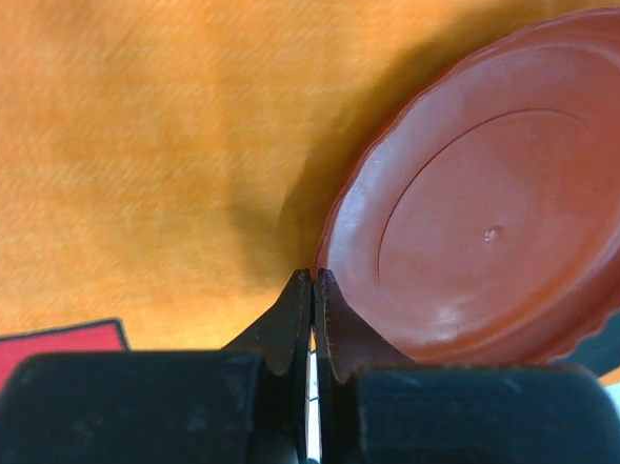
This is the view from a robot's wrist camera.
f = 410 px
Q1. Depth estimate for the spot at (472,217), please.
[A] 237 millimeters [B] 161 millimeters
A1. [B] 161 millimeters

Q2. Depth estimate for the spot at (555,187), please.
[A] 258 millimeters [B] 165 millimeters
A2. [B] 165 millimeters

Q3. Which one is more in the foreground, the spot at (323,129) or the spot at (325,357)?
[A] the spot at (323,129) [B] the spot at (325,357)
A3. [B] the spot at (325,357)

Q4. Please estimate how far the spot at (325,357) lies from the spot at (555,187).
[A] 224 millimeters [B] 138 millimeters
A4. [B] 138 millimeters

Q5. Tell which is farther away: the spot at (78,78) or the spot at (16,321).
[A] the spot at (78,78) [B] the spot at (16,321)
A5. [B] the spot at (16,321)

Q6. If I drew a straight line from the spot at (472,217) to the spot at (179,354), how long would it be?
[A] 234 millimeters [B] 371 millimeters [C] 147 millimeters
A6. [C] 147 millimeters

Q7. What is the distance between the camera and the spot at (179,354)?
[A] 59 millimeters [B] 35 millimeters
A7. [B] 35 millimeters

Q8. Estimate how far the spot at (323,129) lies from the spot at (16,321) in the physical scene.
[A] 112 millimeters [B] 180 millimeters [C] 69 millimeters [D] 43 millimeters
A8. [A] 112 millimeters

